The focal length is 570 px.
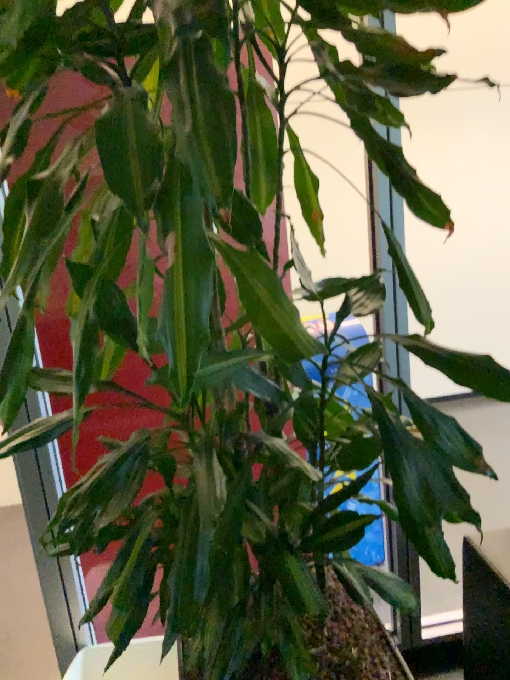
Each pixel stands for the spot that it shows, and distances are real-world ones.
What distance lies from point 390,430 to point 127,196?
0.46 metres

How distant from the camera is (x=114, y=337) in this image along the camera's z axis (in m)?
1.05

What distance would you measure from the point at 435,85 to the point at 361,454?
59cm

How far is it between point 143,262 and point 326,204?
10.7 ft

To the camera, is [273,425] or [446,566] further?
[273,425]

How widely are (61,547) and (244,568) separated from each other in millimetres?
278

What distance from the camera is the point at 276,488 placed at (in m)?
0.98

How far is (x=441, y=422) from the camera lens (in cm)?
82

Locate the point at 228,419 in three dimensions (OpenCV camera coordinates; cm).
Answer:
(-4, 14, 89)

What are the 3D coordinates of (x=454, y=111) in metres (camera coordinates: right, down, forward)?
(1.33, -1.47, 3.78)

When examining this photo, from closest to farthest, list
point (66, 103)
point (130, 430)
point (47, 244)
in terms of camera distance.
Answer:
1. point (47, 244)
2. point (130, 430)
3. point (66, 103)

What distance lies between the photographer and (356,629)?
1.04 m

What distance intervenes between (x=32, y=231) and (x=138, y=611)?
0.55 m

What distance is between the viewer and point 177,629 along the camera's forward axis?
734 mm

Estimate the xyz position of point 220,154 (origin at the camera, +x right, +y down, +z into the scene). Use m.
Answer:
(-0.03, -0.17, 0.54)

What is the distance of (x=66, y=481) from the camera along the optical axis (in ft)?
5.10

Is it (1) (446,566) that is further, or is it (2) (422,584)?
(2) (422,584)

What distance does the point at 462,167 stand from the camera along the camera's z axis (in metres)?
3.89

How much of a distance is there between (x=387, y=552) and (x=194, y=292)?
4.87 ft

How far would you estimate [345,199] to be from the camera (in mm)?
3842

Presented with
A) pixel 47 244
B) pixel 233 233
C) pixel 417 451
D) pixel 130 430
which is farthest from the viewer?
pixel 130 430

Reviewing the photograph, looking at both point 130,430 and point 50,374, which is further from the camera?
point 130,430

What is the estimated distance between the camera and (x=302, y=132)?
11.5 feet
